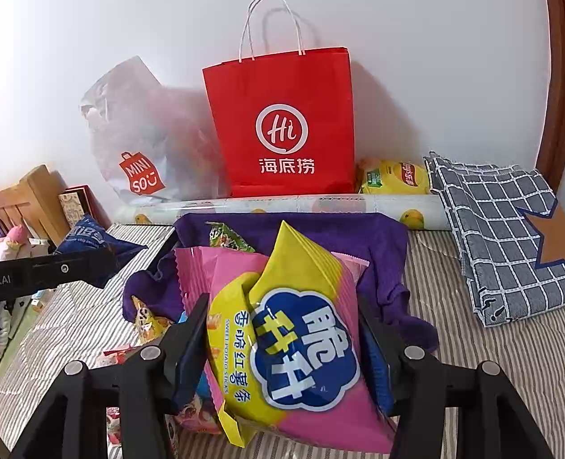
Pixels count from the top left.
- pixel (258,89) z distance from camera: 37.8cm
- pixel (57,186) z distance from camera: 73.5cm
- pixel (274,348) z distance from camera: 7.4cm
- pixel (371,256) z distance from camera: 36.6cm
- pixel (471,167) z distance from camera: 41.7cm
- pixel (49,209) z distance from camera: 71.1cm
